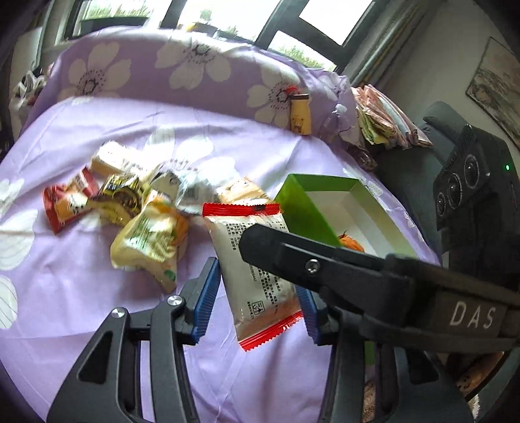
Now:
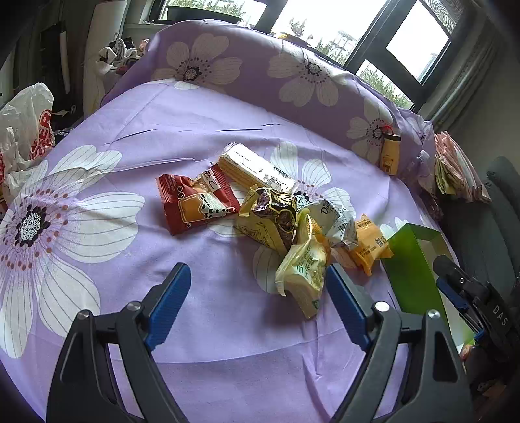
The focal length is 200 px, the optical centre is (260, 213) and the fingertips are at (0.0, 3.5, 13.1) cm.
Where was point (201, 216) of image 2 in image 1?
[70, 213]
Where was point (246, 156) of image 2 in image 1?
[113, 152]
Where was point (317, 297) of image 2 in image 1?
[164, 268]
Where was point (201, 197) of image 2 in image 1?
[69, 197]
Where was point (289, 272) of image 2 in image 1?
[119, 246]
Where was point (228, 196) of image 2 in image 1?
[93, 191]
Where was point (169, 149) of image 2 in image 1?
[55, 164]
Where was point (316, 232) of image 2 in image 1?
[155, 204]
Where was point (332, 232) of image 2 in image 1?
[174, 200]
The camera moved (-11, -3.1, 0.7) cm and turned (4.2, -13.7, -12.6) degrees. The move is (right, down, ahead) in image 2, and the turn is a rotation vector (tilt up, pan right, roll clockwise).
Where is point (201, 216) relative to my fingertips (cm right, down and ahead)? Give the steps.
Same point in image 1: (70, 213)
Lens distortion: too large to triangulate
Depth by eye ~ 18.3 cm
Right of the camera ~ -5.6 cm
Down from the camera ~ 0.3 cm
Offset = (right, down, depth) - fingertips = (-5.6, 0.3, 18.3) - (0.0, 3.5, 13.1) = (-5.6, -3.2, 5.2) cm
Between the fingers? no
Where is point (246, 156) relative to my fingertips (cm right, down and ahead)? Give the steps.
Same point in image 1: (113, 152)
Lens distortion: too large to triangulate
Depth by eye ~ 25.8 cm
Right of the camera = (x - centre x) * depth / focal length = (246 - 260) * 25.8 / 200 = -1.8 cm
Down from the camera = (y - centre y) * depth / focal length = (156 - 213) * 25.8 / 200 = -7.4 cm
Offset = (right, down, depth) - fingertips = (-1.8, -7.4, 25.8) - (0.0, 3.5, 13.1) = (-1.8, -10.9, 12.7) cm
Between the fingers? no
